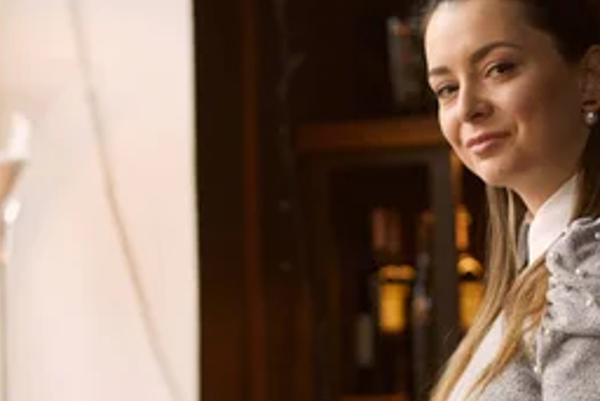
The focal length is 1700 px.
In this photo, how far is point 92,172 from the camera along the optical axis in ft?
9.10

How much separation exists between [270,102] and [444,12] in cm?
139

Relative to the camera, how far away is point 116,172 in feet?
9.06

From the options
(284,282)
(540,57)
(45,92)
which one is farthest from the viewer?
(284,282)

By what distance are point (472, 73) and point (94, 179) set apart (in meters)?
1.22

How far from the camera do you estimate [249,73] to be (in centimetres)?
299

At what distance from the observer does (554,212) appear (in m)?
1.67

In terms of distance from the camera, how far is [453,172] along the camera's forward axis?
3.01 meters

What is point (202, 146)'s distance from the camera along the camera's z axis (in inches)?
109

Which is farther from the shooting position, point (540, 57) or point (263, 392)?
point (263, 392)

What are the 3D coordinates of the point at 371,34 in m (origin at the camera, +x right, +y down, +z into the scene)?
(0.15, -0.35, 3.61)

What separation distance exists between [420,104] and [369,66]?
0.37 m

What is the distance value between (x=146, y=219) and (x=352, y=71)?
34.8 inches

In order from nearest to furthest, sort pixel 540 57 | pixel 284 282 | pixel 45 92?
pixel 540 57, pixel 45 92, pixel 284 282

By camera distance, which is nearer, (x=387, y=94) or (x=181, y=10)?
(x=181, y=10)

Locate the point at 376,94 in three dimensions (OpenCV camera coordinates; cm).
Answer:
(16, -22, 359)

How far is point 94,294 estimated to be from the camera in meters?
2.76

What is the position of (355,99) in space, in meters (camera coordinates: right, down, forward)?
(0.11, -0.21, 3.49)

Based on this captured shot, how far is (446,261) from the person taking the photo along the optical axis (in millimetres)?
2981

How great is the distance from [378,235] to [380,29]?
0.62m

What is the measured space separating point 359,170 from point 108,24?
25.3 inches

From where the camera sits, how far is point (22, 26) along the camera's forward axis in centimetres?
283

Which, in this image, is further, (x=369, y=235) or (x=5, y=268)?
(x=369, y=235)
